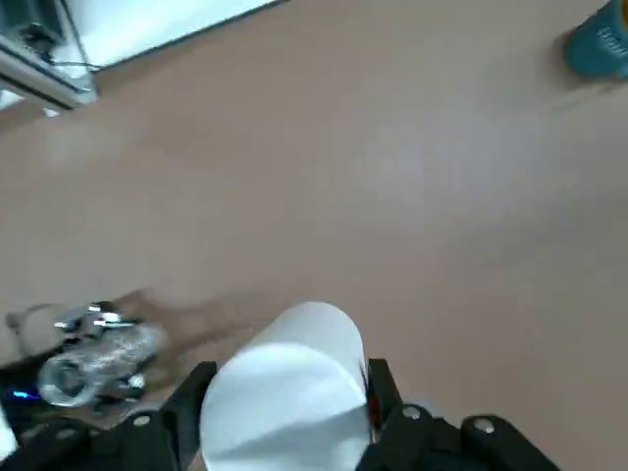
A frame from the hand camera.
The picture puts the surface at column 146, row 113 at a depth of 0.534 m.
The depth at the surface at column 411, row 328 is 0.530 m.
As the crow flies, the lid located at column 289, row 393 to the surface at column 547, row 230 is 0.524 m.
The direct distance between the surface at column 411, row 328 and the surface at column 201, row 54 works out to 0.484 m.
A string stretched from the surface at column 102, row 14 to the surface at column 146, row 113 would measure 0.157 m.
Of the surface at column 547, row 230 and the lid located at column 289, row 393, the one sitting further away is the surface at column 547, row 230.
